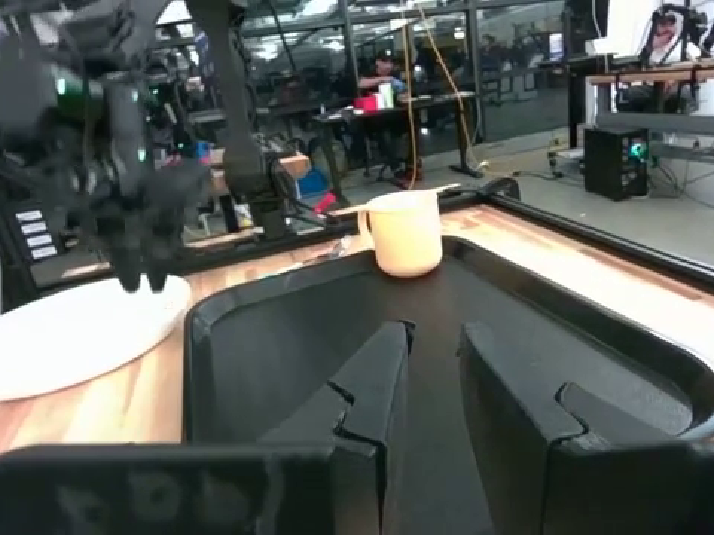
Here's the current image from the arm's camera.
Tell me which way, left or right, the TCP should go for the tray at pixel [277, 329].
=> Left
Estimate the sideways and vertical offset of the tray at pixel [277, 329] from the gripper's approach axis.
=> 0.139 m left; 0.190 m down
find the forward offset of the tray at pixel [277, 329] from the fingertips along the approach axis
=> 0.365 m
